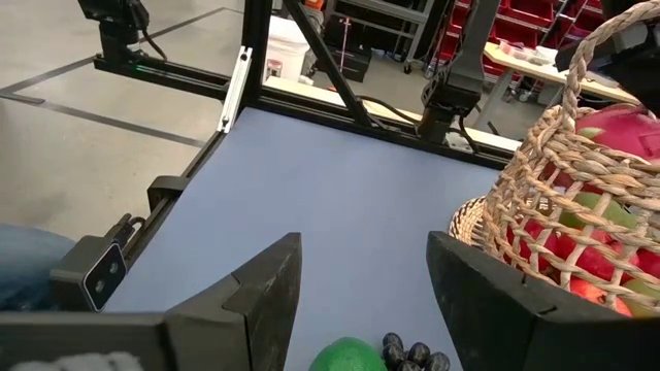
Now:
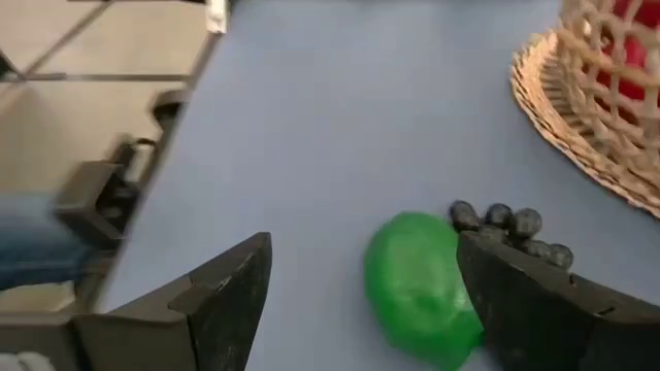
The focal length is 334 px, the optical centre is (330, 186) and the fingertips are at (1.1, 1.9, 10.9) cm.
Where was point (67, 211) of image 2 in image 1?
[61, 279]
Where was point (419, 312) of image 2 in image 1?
out of view
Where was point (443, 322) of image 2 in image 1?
out of view
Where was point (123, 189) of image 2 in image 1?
[114, 265]
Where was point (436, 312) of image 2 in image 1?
out of view
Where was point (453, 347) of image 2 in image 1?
out of view
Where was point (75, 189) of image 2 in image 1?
[74, 259]
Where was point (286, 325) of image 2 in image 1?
out of view
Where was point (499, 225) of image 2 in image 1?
[418, 362]
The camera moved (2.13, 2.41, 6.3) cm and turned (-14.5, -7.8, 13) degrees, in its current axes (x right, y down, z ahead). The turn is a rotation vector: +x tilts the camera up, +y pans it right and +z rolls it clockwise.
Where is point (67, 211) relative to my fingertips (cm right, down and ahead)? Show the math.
Match in image 1: (61, 279)
Lens distortion: small
Without the rotation = (61, 279) rotated by (14.5, 7.8, -13) degrees = (155, 234)
Parallax in x = 155 - 67 = 88 px
Pixels from centre = 155 - 330 = -175 px
Depth = (focal length * move right - pixels from centre * move ahead) / parallax = (334 * 2.13 - (-175) * 6.3) / 88 = (711.42 - (-1102.5)) / 88 = 1813.92 / 88 = 20.6 cm
Right of the camera ~ -16.5 cm
Down from the camera ~ 1.6 cm
From the fingertips = (right, down, depth) - fingertips = (-16.5, 1.6, 20.6) - (1.1, 1.9, 10.9) = (-17.6, -0.3, 9.7) cm
Between the fingers? no
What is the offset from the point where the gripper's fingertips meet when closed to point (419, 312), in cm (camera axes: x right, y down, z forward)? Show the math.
Match in image 1: out of view, so can't triangulate
Depth by eye ~ 16.0 cm
Right of the camera = (x - centre x) * depth / focal length = (419 - 330) * 16.0 / 334 = 4.3 cm
Down from the camera = (y - centre y) * depth / focal length = (312 - 186) * 16.0 / 334 = 6.0 cm
From the fingertips = (right, down, depth) - fingertips = (4.3, 6.0, 16.0) - (1.1, 1.9, 10.9) = (3.2, 4.1, 5.1) cm
Between the fingers? no
